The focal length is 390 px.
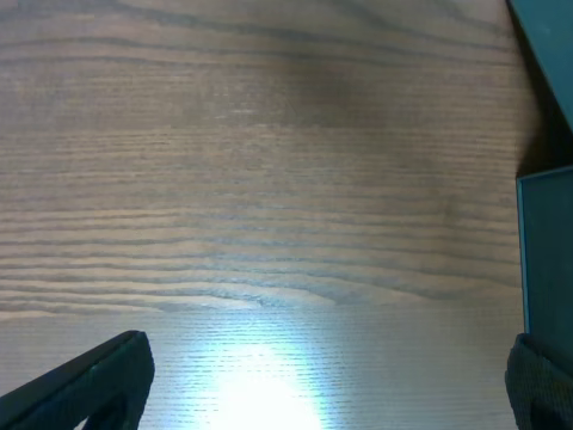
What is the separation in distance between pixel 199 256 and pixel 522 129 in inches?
11.22

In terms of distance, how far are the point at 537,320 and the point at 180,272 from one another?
0.286 meters

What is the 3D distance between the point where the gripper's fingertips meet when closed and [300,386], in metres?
0.238

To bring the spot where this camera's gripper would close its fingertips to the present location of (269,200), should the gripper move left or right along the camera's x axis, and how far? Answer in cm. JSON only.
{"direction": "left", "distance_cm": 2.2}

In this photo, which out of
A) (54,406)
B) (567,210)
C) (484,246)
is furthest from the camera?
(484,246)

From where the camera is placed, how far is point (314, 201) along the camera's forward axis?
0.311 m

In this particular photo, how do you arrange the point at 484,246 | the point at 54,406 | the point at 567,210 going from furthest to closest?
the point at 484,246 → the point at 567,210 → the point at 54,406

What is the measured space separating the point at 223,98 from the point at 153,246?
129mm

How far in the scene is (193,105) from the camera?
316 mm

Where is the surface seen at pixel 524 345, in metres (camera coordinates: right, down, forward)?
(0.054, 0.030, 0.082)

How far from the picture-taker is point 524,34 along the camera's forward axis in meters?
0.282

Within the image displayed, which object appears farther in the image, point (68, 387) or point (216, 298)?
point (216, 298)

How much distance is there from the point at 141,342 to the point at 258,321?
0.727 feet

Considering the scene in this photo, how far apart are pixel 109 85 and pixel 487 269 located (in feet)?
1.111

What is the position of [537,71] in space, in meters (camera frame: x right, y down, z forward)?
(0.213, -0.122, 0.306)

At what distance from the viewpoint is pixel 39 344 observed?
317mm

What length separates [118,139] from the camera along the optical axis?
0.318m

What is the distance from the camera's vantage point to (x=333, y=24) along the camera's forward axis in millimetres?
314

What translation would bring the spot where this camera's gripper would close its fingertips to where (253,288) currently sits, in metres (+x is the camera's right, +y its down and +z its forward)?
(-0.034, 0.024, 0.217)

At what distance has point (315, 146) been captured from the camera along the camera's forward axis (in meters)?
0.312

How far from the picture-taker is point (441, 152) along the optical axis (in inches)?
12.13

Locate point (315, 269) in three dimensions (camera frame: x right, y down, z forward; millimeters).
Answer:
(24, 43, 310)

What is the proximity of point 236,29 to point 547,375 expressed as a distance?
1.042 feet

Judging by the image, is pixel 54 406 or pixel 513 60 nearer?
pixel 54 406

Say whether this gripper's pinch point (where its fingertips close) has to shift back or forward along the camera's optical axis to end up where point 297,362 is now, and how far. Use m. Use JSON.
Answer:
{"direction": "forward", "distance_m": 0.215}

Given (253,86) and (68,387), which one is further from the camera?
(253,86)

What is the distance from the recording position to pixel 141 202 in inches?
12.45
